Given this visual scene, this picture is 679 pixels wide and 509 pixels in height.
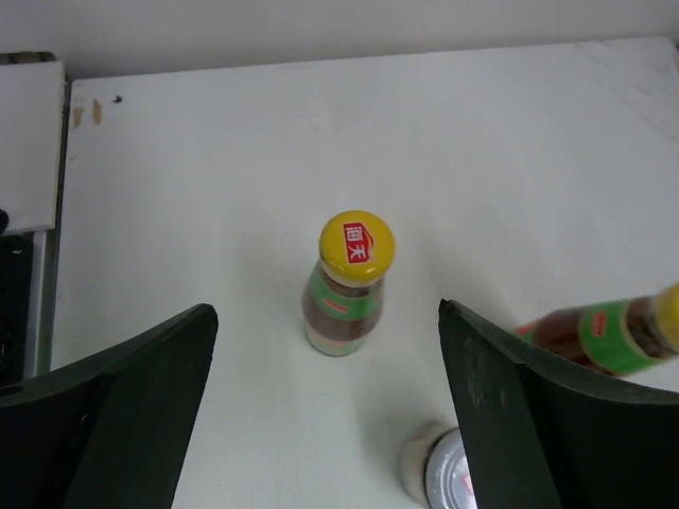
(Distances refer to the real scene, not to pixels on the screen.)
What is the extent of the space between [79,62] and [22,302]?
0.866 ft

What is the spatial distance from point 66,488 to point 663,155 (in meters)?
0.559

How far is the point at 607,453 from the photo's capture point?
0.182 feet

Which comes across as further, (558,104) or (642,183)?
(558,104)

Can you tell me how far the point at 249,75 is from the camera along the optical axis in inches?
17.62

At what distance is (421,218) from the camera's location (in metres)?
0.397

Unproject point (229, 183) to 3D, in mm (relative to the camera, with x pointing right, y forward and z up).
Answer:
(-106, 398, 70)

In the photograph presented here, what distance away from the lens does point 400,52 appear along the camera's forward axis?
0.483 m

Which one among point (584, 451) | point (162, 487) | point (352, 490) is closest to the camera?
point (584, 451)

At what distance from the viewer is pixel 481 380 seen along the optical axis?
0.345 feet

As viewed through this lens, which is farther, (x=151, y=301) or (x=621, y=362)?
(x=151, y=301)

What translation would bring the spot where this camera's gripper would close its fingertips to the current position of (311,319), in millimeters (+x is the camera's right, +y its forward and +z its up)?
(-13, 110, -19)

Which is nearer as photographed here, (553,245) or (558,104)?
(553,245)

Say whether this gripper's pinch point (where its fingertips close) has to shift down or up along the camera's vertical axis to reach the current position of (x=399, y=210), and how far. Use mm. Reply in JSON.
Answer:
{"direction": "up", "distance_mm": 64}

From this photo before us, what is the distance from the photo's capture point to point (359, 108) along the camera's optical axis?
1.442 feet

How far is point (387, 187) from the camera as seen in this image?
40.7 centimetres

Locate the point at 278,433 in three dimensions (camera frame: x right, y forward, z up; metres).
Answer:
(-0.049, 0.322, -0.135)

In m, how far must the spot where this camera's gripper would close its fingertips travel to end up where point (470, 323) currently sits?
0.052

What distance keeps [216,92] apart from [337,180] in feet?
0.536

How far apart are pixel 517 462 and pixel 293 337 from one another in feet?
0.909

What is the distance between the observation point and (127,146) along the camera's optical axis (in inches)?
16.01

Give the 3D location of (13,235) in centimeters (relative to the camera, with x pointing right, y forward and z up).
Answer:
(-28.5, 35.9, 1.9)

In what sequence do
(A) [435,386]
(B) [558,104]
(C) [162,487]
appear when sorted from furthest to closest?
(B) [558,104] → (A) [435,386] → (C) [162,487]

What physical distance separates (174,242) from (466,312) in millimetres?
311

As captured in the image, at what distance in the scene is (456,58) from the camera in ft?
1.553

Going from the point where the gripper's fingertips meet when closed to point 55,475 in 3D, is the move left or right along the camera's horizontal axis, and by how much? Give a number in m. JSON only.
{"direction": "left", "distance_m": 0.041}

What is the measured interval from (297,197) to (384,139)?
11.1 cm
